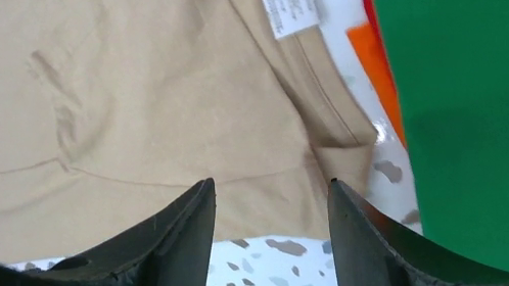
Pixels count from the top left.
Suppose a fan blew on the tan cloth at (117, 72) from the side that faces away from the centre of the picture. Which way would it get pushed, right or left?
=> right
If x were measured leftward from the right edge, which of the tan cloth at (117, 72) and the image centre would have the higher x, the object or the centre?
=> the object
